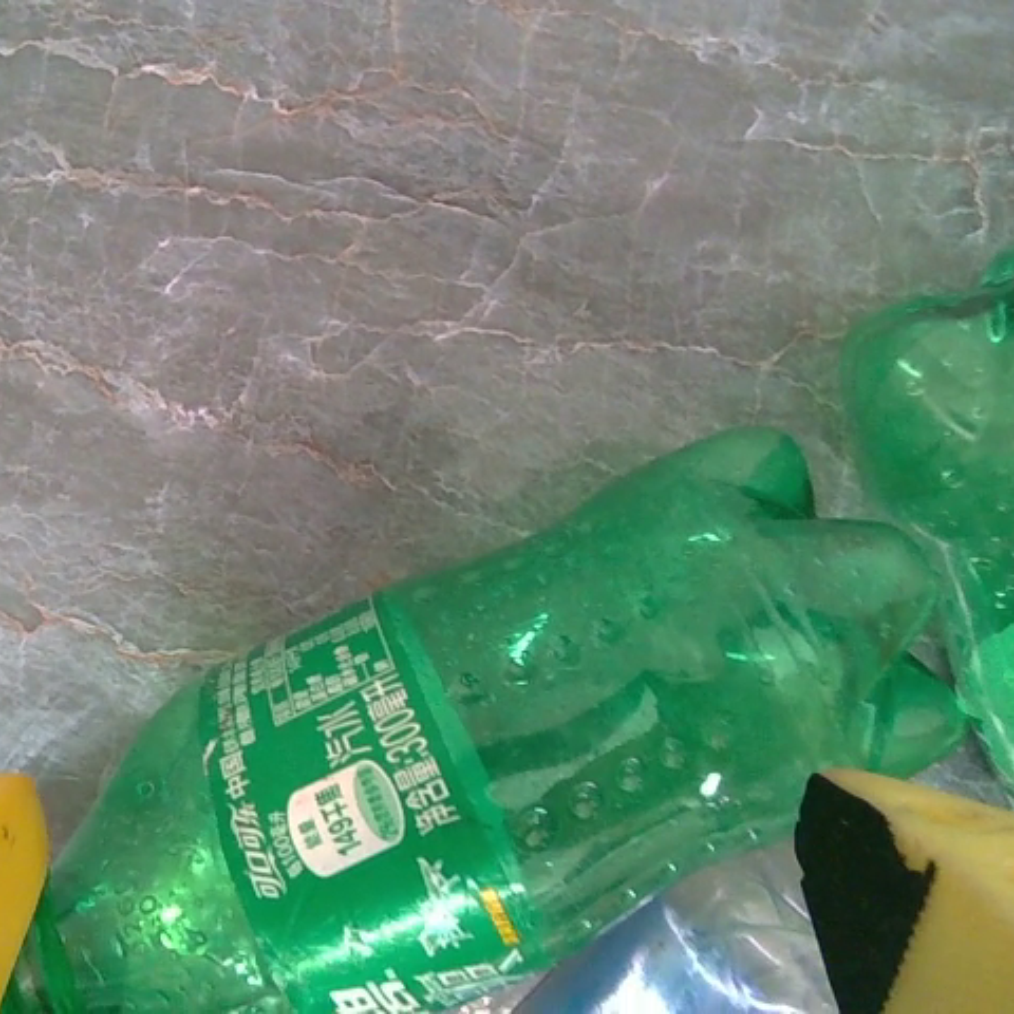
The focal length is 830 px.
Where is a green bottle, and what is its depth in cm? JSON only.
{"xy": [535, 740], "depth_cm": 10.5}
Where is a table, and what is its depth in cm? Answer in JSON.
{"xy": [260, 254], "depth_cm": 15.8}
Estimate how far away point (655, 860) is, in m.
0.108
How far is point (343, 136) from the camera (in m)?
0.157
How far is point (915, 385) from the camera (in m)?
0.123
